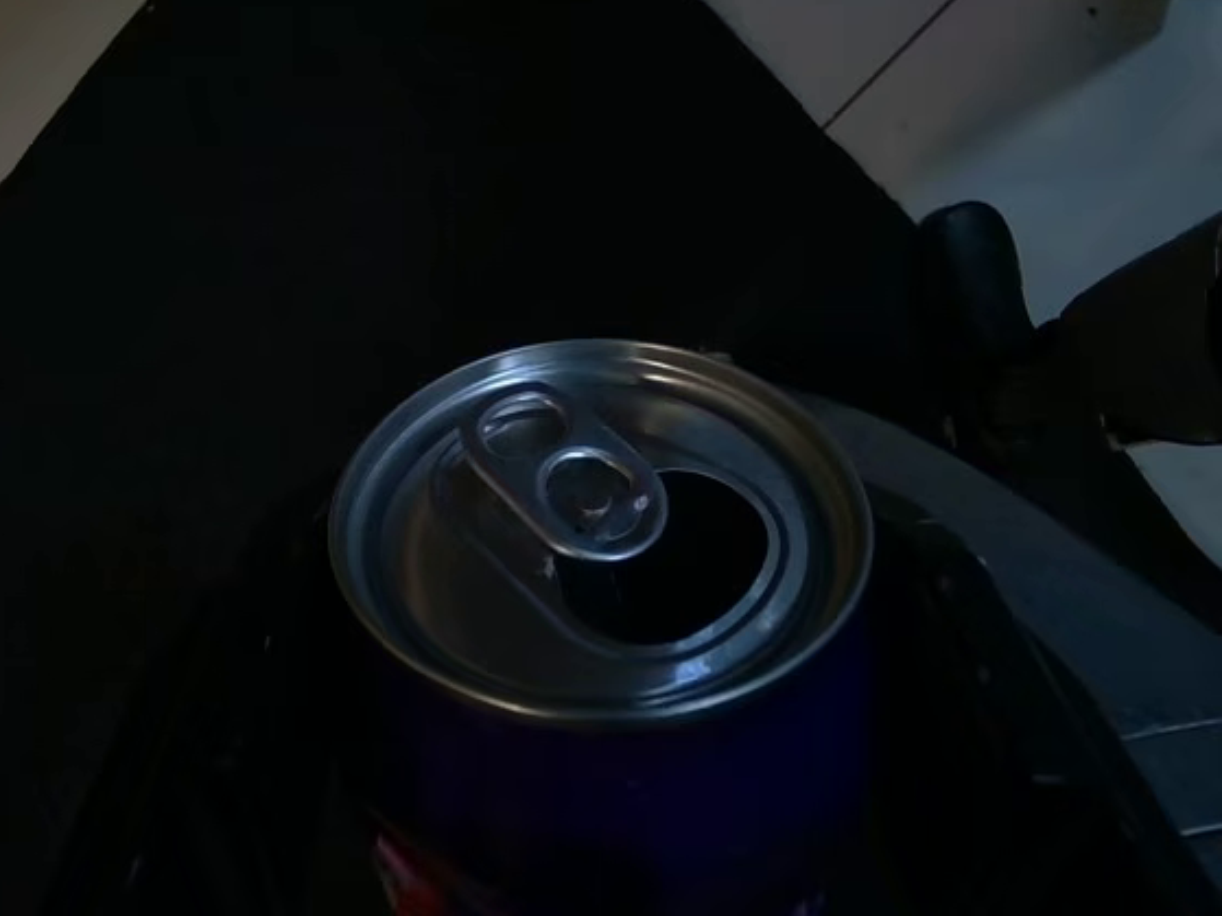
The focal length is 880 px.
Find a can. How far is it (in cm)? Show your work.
Pixel: (602, 545)
Edges: (366, 627), (862, 627)
Size in the image = 862 − 366 = 496 px
Physical size ≈ 4.2 cm
Depth = focal length × physical size ÷ size in the image = 880 × 4.2 ÷ 496 = 7.5 cm
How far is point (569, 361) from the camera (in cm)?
9.5
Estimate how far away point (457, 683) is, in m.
0.069
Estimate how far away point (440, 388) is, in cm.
9.3
